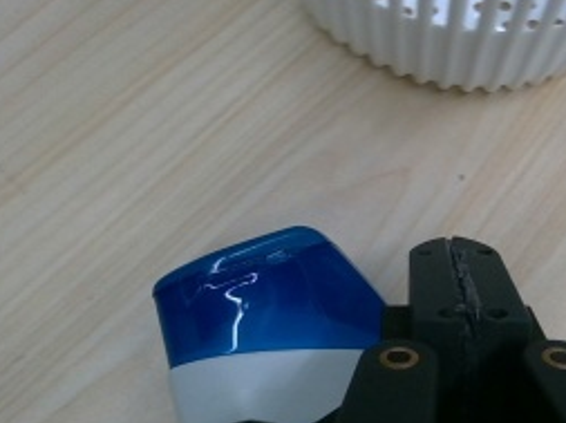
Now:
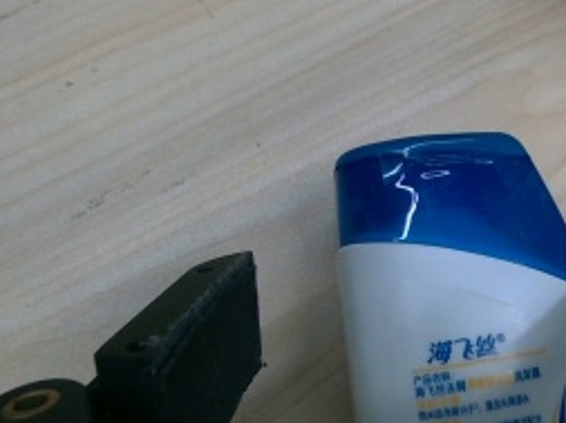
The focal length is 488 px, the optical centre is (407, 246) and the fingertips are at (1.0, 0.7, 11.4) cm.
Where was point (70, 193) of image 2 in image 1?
out of view
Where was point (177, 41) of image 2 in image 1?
out of view
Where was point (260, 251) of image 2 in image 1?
[112, 398]
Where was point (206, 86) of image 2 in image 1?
[31, 257]
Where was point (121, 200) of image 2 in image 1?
out of view
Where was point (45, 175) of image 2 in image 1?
out of view
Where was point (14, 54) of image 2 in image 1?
out of view
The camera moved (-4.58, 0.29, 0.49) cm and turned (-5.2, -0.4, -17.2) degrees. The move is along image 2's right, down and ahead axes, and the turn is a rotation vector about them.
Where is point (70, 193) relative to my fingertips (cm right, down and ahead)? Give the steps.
In image 1: out of view, so can't triangulate
Depth by eye ≈ 12.3 cm
Right of the camera = (x − centre x) × depth ÷ focal length = (70 − 407) × 12.3 ÷ 488 = -8.5 cm
Down from the camera = (y − centre y) × depth ÷ focal length = (193 − 246) × 12.3 ÷ 488 = -1.3 cm
Offset = (right, down, depth) − fingertips = (-8.5, -1.3, 12.3) − (1.0, 0.7, 11.4) = (-9.5, -2.0, 0.9) cm
Would closing now pinch that exact spot? no
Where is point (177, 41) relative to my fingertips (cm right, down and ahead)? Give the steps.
In image 1: out of view, so can't triangulate
Depth by eye ≈ 13.3 cm
Right of the camera = (x − centre x) × depth ÷ focal length = (177 − 407) × 13.3 ÷ 488 = -6.3 cm
Down from the camera = (y − centre y) × depth ÷ focal length = (41 − 246) × 13.3 ÷ 488 = -5.6 cm
Offset = (right, down, depth) − fingertips = (-6.3, -5.6, 13.3) − (1.0, 0.7, 11.4) = (-7.3, -6.3, 1.9) cm
Would closing now pinch that exact spot? no
